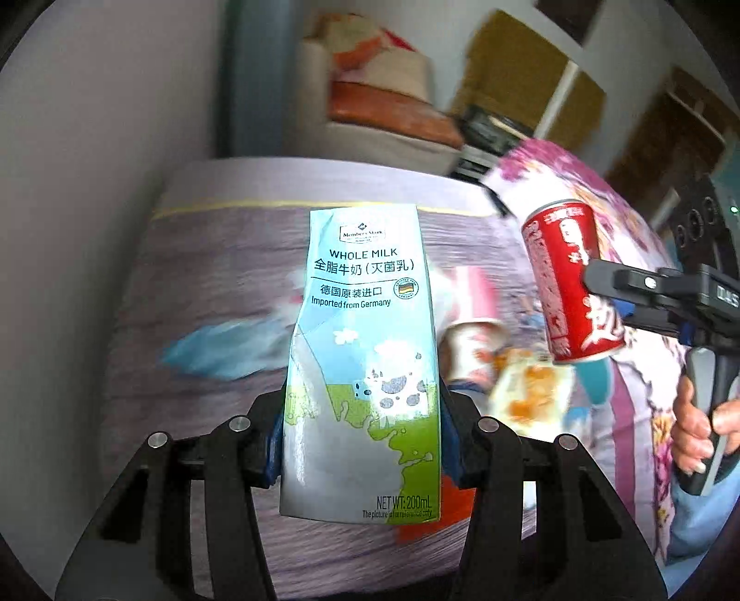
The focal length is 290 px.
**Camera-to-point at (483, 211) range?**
51.0 centimeters

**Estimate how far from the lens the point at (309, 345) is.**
9.5 centimeters

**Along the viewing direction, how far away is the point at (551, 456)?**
6.0 centimeters

